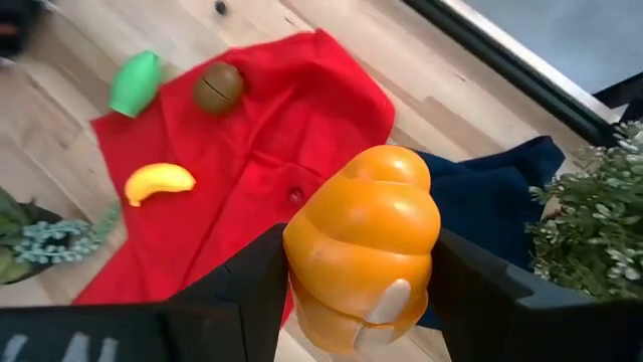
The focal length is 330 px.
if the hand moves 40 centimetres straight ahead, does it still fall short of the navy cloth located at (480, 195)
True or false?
false
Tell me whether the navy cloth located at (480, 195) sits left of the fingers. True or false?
false
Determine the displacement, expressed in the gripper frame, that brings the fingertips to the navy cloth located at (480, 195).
right by 16.5 centimetres, down by 9.2 centimetres and forward by 25.0 centimetres
